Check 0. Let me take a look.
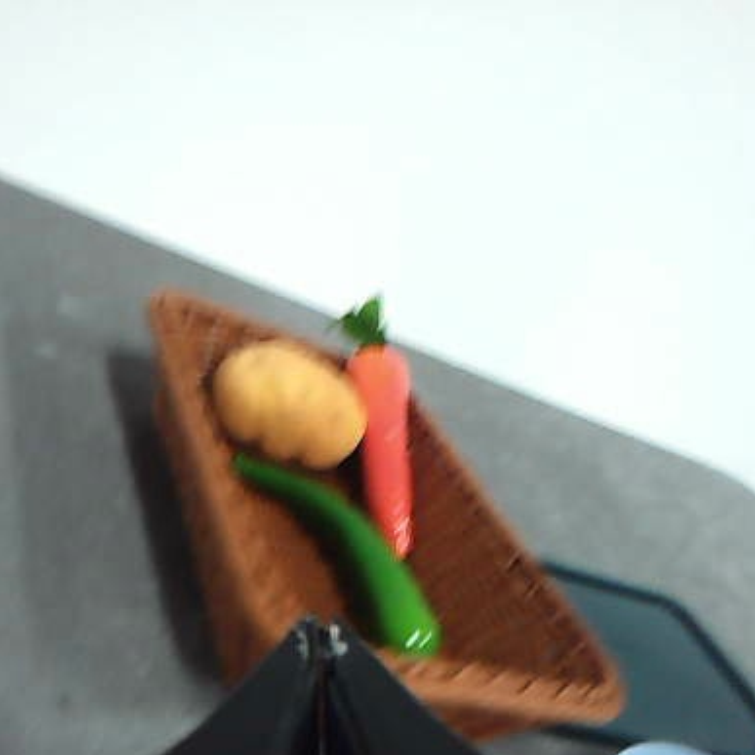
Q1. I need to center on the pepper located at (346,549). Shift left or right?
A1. right

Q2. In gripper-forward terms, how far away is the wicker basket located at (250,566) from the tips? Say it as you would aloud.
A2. eighteen centimetres

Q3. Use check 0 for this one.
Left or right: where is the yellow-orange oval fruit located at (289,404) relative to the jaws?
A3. left

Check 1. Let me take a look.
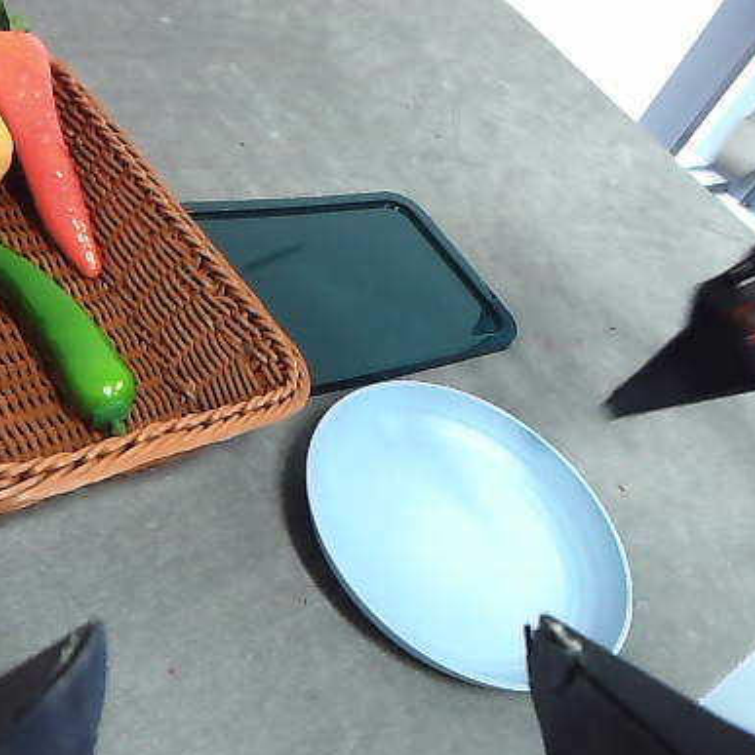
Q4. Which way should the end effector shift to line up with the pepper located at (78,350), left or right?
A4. left

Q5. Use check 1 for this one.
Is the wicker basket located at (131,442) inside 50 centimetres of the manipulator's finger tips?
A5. yep

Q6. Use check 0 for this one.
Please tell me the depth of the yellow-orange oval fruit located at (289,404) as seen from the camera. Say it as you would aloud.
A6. forty-nine centimetres

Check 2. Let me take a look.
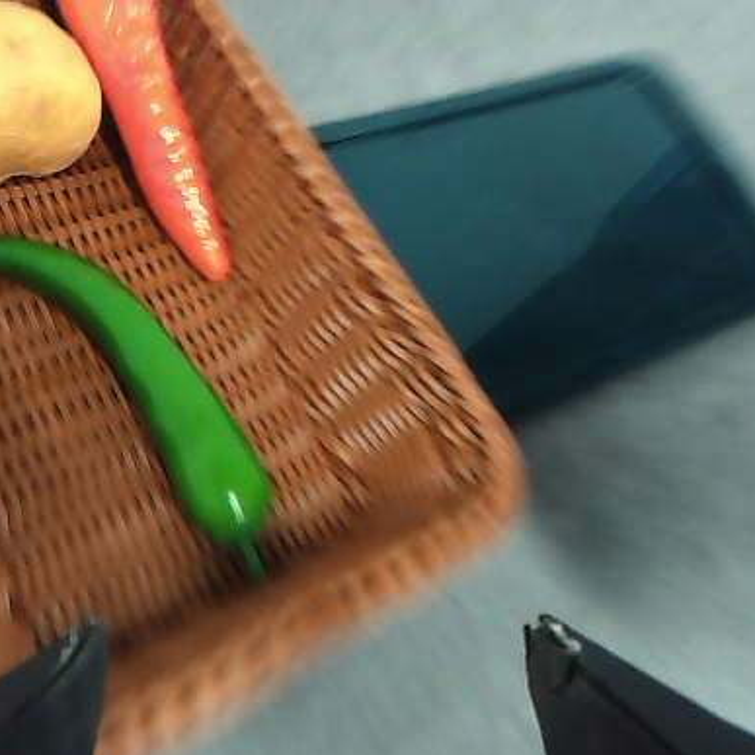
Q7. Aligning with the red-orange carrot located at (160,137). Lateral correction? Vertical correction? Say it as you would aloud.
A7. six centimetres to the left, seven centimetres up

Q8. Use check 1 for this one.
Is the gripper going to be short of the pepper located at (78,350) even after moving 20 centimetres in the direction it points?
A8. yep

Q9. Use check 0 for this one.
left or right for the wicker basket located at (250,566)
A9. left

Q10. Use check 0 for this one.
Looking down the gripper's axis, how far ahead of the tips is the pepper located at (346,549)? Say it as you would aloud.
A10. twenty-eight centimetres

